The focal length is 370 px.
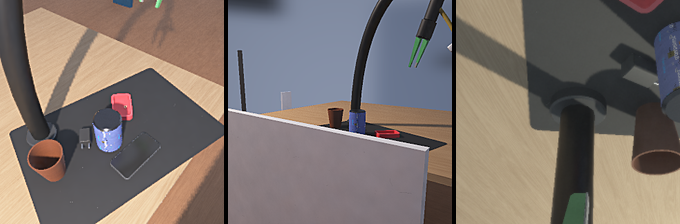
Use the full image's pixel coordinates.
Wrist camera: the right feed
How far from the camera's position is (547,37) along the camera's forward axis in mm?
485

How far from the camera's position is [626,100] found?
1.929ft

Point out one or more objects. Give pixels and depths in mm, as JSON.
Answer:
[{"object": "cup", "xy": [654, 139], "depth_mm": 538}, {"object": "plug", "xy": [640, 71], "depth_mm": 490}]

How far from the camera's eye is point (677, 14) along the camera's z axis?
0.437 m

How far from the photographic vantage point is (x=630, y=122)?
63.7 centimetres

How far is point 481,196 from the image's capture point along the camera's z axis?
0.933m

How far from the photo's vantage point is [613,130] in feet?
2.174

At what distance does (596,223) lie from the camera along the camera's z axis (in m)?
1.062
